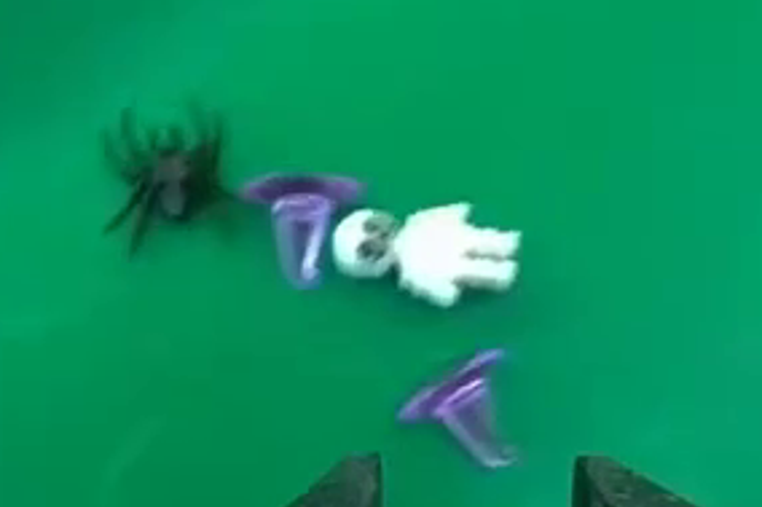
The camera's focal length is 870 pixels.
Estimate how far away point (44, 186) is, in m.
0.18
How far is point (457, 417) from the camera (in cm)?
17.3
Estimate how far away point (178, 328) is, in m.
0.17
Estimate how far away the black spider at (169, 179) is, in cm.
18.1
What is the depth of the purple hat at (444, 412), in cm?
17.8
